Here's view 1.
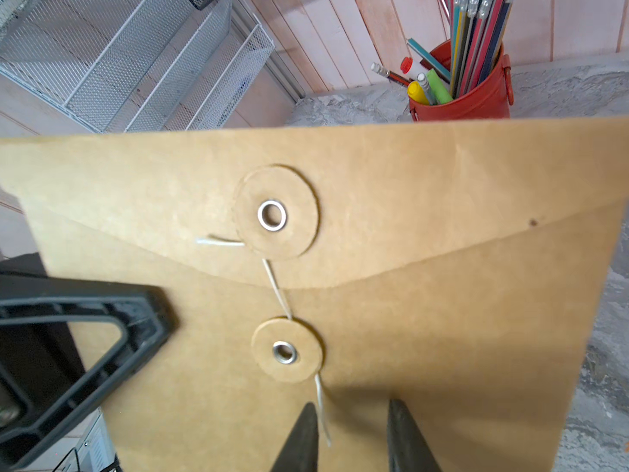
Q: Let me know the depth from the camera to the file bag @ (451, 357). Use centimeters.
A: 8 centimeters.
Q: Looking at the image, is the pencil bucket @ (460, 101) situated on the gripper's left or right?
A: Right.
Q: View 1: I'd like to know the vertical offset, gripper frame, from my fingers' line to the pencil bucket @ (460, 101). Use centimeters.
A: Up 9 centimeters.
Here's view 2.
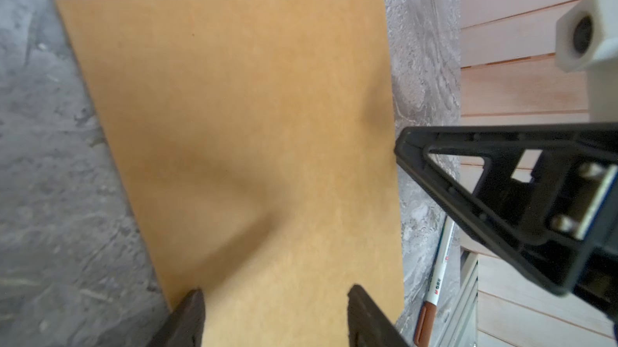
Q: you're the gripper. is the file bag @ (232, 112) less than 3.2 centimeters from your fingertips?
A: No.
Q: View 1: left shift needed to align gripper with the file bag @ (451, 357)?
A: No.
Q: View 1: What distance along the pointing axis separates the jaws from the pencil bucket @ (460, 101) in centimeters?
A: 25 centimeters.
